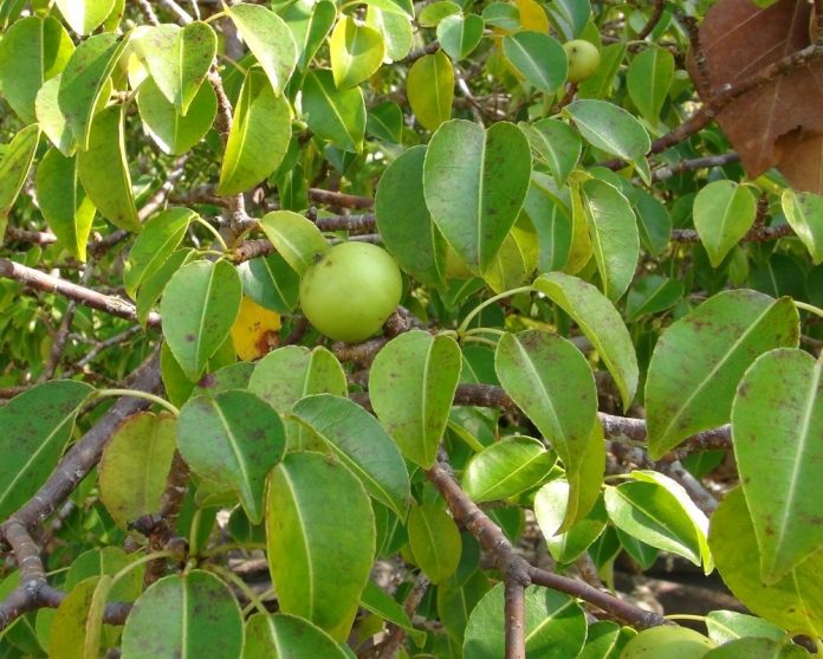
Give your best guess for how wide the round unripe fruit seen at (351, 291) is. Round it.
3 centimeters.
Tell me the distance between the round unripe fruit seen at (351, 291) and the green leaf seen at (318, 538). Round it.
14 centimeters.
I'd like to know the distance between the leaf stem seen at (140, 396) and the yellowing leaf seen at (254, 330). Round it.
15 centimeters.
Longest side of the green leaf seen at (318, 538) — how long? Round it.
5 centimeters.
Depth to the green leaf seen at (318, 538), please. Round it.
37 centimeters.
